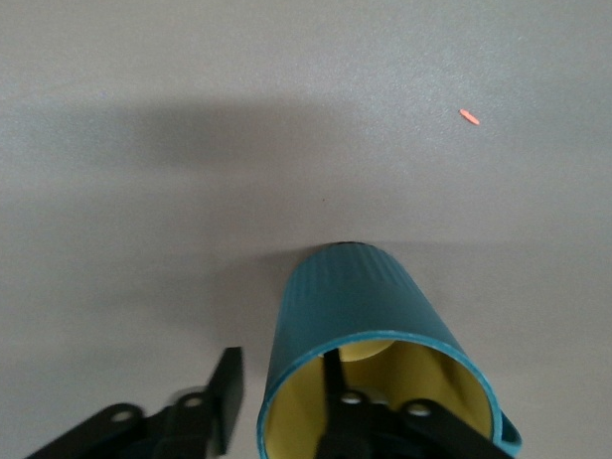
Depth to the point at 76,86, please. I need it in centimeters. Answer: 18.7
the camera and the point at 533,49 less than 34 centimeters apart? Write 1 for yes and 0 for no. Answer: 1
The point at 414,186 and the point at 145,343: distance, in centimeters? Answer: 17.6
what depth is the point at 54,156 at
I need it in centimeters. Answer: 19.6
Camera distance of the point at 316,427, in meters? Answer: 0.158
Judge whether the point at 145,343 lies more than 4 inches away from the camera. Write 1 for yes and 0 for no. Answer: 1
